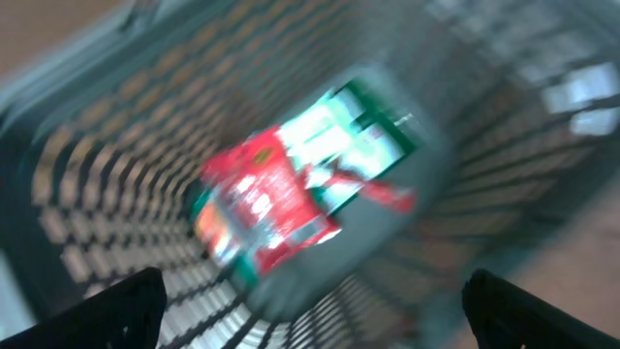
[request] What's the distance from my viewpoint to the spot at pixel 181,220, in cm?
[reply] 40.6
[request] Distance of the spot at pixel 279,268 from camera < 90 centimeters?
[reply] Yes
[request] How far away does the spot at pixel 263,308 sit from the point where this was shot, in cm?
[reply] 40.4
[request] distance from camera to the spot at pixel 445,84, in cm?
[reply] 38.6
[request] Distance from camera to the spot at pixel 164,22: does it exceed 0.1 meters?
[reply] Yes
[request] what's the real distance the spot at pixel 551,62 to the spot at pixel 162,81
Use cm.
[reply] 34.0
